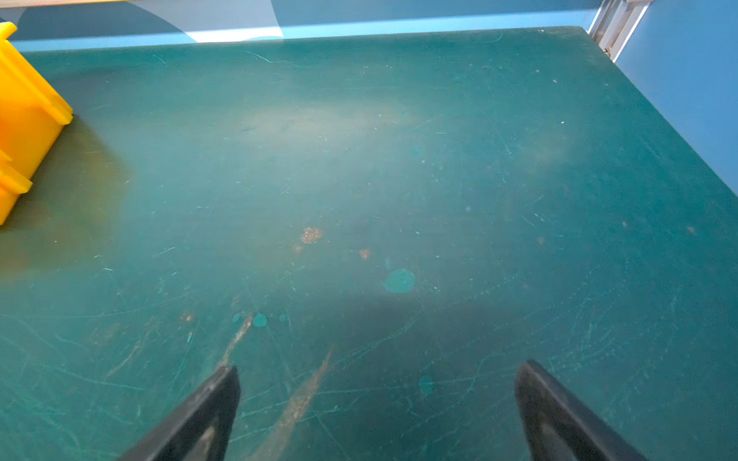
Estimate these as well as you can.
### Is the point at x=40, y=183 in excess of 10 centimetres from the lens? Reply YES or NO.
YES

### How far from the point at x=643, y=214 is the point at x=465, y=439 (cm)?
Best guess: 18.5 centimetres.

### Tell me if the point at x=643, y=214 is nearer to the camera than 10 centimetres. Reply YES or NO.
NO

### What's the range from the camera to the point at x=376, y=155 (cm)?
Depth: 23.7 centimetres.

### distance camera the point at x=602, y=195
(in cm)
Looks like 20.6 centimetres.

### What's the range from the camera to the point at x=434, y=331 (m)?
That's 0.159 metres.

